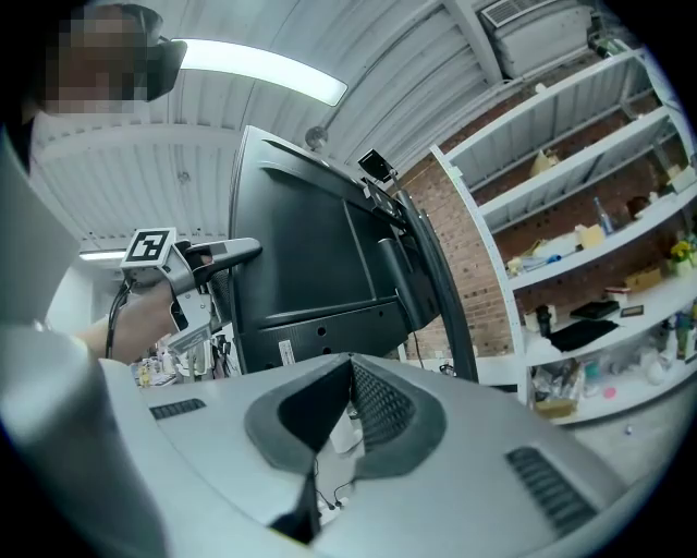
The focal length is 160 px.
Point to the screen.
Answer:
[317,261]

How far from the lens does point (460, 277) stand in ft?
4.572

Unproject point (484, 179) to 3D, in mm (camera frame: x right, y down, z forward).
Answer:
(1155, -834, 1062)

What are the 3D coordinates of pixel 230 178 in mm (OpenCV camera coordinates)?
(-1450, -1179, 1548)

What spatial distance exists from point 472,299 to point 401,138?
197.1cm

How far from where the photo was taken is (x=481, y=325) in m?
1.224

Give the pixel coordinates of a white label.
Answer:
[288,353]

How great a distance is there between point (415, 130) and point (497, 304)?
207.1 centimetres

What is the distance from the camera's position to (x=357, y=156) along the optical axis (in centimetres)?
179.7

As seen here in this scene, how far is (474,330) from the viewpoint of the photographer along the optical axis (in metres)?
1.277

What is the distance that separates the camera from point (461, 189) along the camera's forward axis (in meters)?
0.789

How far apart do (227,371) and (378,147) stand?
3698 mm

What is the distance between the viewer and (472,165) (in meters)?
0.888

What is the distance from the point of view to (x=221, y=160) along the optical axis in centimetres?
129.2

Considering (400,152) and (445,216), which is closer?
(445,216)

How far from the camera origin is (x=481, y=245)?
1.215 metres

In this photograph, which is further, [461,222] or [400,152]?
[400,152]

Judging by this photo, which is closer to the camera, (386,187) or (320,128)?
(320,128)

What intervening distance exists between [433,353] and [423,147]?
2.251 metres
